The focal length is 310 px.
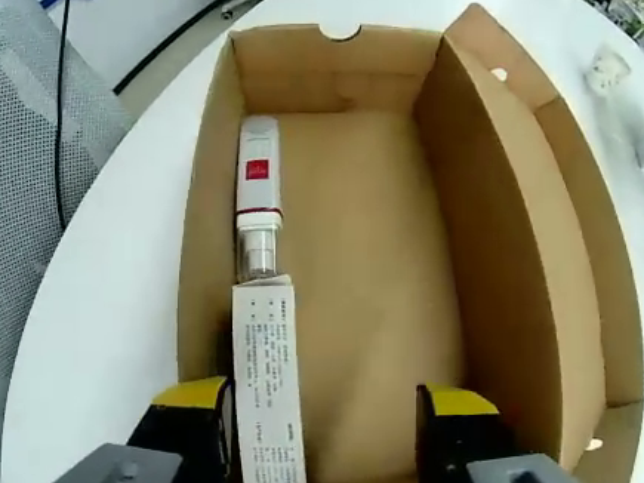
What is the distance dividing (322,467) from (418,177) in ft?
0.71

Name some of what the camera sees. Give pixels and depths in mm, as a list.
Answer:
- printed white carton [273,397]: 112 mm
- small bottle [258,194]: 189 mm

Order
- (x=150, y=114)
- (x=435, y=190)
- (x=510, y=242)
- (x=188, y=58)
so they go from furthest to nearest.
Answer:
(x=188, y=58) > (x=150, y=114) > (x=435, y=190) > (x=510, y=242)

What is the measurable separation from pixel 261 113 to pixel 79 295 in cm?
21.1

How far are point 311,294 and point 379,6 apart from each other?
0.40 m

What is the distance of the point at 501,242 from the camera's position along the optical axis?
15.0cm

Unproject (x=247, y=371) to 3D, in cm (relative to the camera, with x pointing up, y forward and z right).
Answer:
(-5.1, 11.4, -2.9)

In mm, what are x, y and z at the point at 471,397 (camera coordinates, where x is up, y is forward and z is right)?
(-53, 87, 50)

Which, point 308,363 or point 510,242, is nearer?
point 510,242

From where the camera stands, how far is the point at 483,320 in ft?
0.55

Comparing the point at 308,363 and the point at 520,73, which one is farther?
the point at 520,73

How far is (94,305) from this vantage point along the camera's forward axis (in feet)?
0.61

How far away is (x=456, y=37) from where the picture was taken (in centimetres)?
18.0

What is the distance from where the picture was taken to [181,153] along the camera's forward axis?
23.6 cm

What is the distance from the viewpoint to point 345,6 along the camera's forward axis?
33.8 centimetres

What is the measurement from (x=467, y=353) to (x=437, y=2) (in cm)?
50.5

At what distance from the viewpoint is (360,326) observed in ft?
0.62

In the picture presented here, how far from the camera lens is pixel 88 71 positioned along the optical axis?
7.65 inches
